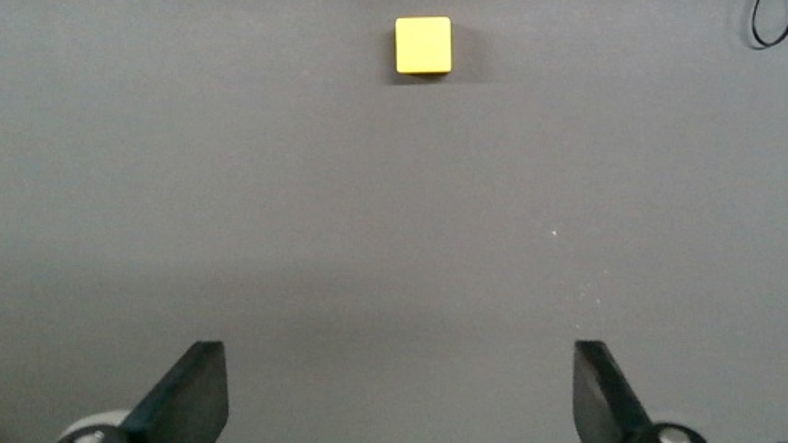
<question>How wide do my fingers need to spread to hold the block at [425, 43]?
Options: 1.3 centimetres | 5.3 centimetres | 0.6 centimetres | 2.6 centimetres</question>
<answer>5.3 centimetres</answer>
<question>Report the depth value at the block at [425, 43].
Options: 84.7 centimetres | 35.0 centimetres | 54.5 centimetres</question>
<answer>54.5 centimetres</answer>
